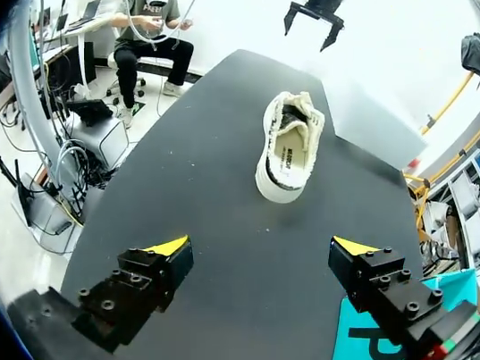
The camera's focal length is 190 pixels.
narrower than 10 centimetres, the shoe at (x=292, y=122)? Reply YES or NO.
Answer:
YES
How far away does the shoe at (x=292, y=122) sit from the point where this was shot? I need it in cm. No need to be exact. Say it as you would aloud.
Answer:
twenty-nine centimetres
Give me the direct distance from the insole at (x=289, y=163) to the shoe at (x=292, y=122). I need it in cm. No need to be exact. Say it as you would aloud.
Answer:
seven centimetres
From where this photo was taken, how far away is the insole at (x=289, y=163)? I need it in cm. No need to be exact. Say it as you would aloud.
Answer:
thirty centimetres
